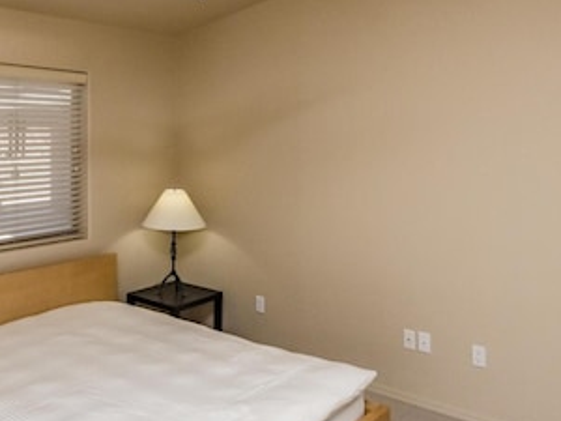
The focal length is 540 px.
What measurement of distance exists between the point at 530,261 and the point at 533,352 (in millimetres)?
478

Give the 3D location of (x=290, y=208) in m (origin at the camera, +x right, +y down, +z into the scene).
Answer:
(0.05, -0.02, 3.86)

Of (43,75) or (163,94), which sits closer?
(43,75)

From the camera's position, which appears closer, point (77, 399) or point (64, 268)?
point (77, 399)

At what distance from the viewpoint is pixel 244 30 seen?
3995mm

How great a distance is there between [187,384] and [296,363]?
54 cm

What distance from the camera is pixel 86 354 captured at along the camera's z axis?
2600 mm

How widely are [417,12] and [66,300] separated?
286 centimetres

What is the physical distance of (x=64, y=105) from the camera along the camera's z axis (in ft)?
11.8

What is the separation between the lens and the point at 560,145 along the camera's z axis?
2.89 m

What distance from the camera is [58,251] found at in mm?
3617

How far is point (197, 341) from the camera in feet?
9.33

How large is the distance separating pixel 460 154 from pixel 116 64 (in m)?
2.48

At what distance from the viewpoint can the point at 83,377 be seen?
7.66ft

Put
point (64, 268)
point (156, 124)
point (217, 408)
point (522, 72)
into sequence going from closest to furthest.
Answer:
point (217, 408) → point (522, 72) → point (64, 268) → point (156, 124)

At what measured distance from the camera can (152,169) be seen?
4281 mm

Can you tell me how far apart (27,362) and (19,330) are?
0.49 meters

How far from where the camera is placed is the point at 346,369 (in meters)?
2.58

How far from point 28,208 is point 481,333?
2879mm

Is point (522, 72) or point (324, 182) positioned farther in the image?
point (324, 182)

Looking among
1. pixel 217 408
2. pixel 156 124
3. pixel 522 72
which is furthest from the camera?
pixel 156 124

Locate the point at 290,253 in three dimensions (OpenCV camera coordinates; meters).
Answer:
(0.05, 0.30, 3.89)

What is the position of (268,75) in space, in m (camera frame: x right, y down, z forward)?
(-0.11, -0.98, 3.89)
